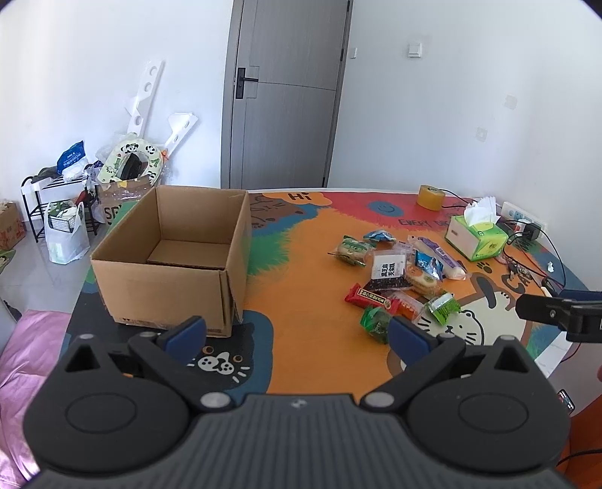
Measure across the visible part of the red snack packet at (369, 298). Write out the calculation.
Real size: about 6.9 cm
Opposite edges: (349, 291), (397, 309)
Apparent size = sqrt((397 - 349)^2 + (309 - 291)^2) = 51 px
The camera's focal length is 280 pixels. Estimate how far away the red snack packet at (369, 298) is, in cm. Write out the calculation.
Distance from the camera = focal length * real size / apparent size = 280 * 6.9 / 51 = 37.9 cm
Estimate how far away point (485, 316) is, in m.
0.37
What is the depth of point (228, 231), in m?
0.43
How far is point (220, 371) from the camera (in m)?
0.26
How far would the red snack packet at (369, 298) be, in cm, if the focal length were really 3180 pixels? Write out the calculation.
Distance from the camera = focal length * real size / apparent size = 3180 * 6.9 / 51 = 430.2 cm
